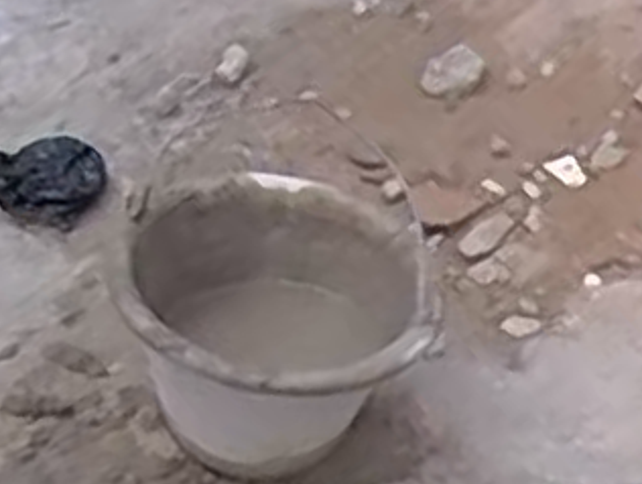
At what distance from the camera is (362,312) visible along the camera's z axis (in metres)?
1.090

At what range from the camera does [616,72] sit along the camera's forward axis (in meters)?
1.447

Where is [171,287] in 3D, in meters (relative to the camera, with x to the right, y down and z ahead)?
(-0.126, 0.039, 1.081)

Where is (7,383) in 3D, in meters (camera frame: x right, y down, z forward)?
(-0.274, 0.124, 1.108)

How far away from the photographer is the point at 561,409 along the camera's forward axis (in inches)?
45.36

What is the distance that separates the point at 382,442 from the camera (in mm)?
1102

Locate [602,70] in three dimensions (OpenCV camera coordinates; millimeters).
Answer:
(304, -187, 1453)

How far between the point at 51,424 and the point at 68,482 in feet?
0.211

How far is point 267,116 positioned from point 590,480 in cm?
56.6

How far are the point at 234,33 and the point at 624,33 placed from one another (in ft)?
1.452

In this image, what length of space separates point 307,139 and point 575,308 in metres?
0.359

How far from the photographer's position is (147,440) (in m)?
1.088

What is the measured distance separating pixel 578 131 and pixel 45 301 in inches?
23.46

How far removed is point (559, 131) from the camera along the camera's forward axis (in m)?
1.414

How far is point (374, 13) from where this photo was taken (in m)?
1.563

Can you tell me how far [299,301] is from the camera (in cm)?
109.5

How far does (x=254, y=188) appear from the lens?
1099 millimetres
